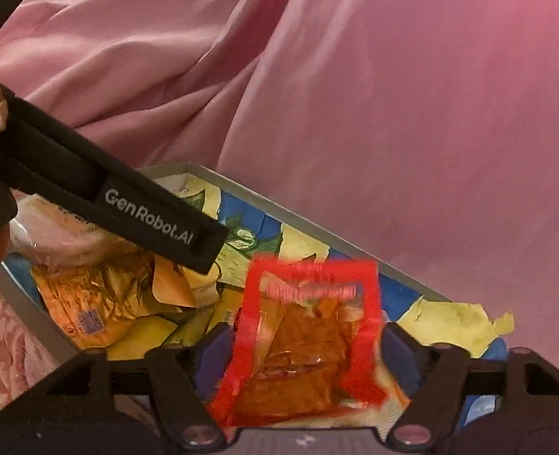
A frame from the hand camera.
Is the point at column 439, row 417 at less than 0.092 meters from the camera? Yes or no? Answer: yes
Say whether the point at column 100, row 362 is located less than 0.16 meters from the camera that shot this. Yes or no? Answer: yes
How far from the camera would you say the point at column 222, row 132 is? Tell me briefly. Answer: The point at column 222, row 132 sits about 0.38 meters away.
Could you estimate how far the point at column 235, row 232 is from the camera? Tell me briefly. Answer: Maybe 0.35 meters.
Guess how far the point at column 115, row 204 is from the lens. Tell me briefly. Answer: That's 0.12 meters.
How far into the scene is the point at column 378, row 151, counting from the camera? Tell me briefly. Answer: Approximately 0.33 meters.
The point at column 416, row 90 is less than 0.7 meters from camera, true? Yes or no? Answer: yes
Calculate the distance from the point at column 235, row 232 to the point at column 378, row 151. Tell me briefly. Answer: Close to 0.16 meters.
